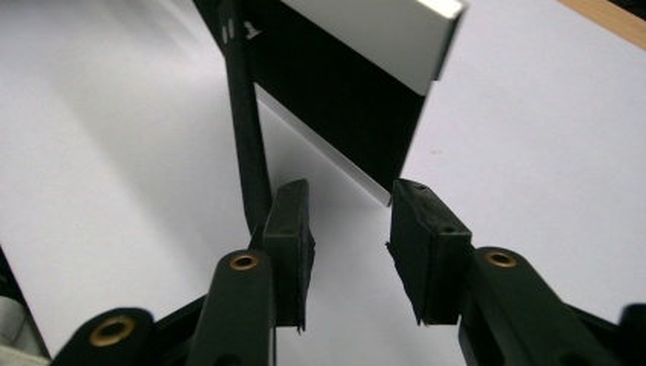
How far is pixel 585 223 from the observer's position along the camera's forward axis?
225mm

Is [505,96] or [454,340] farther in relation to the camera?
[505,96]

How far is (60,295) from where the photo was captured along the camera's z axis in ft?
0.593

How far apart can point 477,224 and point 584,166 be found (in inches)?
4.22

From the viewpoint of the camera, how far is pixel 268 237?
7.4 cm

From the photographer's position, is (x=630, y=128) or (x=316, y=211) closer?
(x=316, y=211)

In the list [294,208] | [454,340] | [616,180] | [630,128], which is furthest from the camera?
[630,128]

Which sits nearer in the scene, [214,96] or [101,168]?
[101,168]

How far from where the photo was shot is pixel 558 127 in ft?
0.868

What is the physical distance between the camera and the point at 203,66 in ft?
0.865

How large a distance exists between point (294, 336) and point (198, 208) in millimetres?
97

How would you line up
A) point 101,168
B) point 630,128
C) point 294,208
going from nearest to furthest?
point 294,208 < point 101,168 < point 630,128

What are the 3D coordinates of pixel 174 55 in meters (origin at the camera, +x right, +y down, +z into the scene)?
(-0.120, -0.104, 0.267)

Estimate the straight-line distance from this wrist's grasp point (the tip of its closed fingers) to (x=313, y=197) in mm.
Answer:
108

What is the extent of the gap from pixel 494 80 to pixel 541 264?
0.159m

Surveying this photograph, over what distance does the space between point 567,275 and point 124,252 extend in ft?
0.894

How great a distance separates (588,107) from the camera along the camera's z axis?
0.278 metres

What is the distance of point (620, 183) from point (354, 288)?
21.8cm

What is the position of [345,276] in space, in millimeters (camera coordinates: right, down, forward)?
(14, 55, 197)

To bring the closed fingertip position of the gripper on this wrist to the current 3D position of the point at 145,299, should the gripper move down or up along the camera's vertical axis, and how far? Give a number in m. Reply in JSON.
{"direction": "down", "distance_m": 0.056}

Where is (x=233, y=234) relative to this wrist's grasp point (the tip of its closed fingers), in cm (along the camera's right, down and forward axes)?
(-6.3, 2.3, 9.1)

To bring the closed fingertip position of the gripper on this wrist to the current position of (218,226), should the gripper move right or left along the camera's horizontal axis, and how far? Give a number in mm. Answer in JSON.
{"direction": "left", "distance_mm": 73}

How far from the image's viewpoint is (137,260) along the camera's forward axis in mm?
192

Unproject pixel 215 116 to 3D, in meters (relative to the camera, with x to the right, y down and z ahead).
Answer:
(-0.078, -0.049, 0.243)

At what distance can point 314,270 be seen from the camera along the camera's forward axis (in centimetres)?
19.7

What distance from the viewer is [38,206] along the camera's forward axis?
20.2cm

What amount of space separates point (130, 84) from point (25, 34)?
101 millimetres
